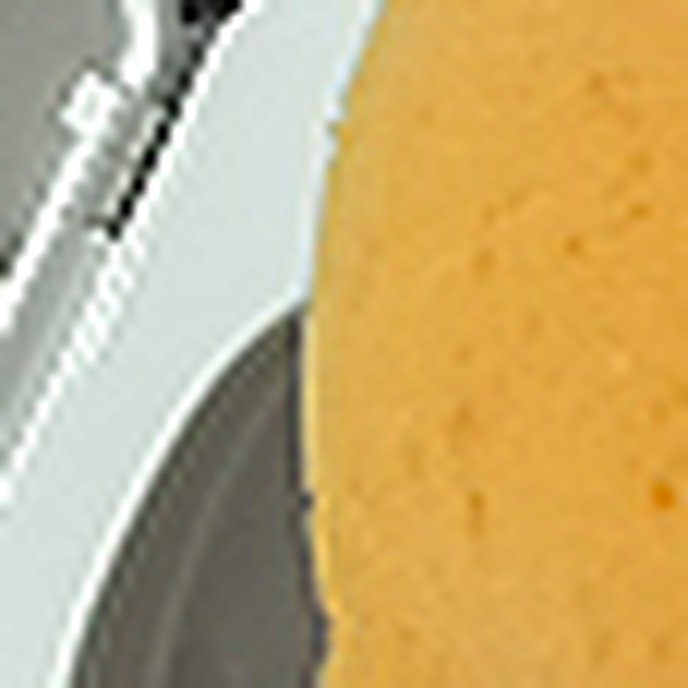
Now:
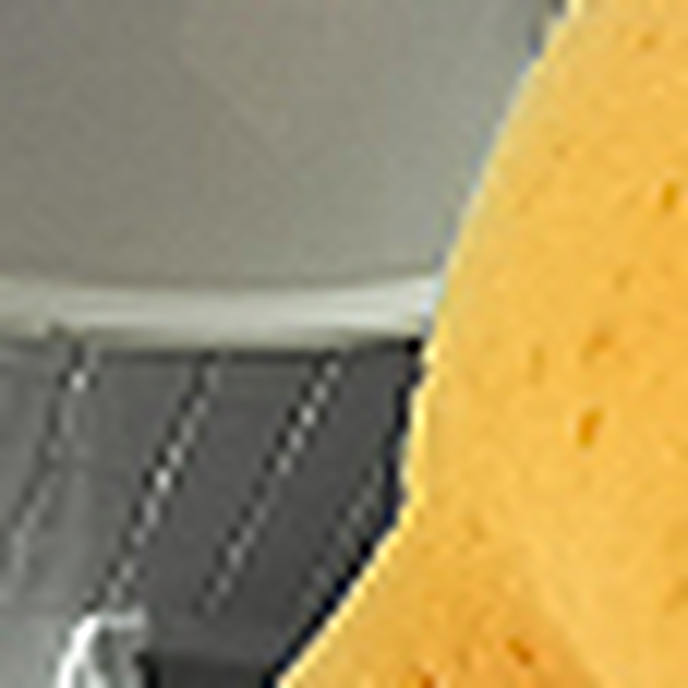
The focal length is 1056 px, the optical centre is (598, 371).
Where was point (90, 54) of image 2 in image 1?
out of view
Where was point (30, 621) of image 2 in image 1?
out of view
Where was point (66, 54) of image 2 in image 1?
out of view
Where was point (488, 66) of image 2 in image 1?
out of view
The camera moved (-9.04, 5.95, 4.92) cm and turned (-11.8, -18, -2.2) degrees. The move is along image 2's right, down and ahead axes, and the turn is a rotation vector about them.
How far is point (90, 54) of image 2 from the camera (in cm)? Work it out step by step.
Match in image 1: out of view, so can't triangulate
Depth by eye ~ 30.6 cm
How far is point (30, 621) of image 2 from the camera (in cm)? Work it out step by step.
Match in image 1: out of view, so can't triangulate
Depth by eye ~ 82.1 cm
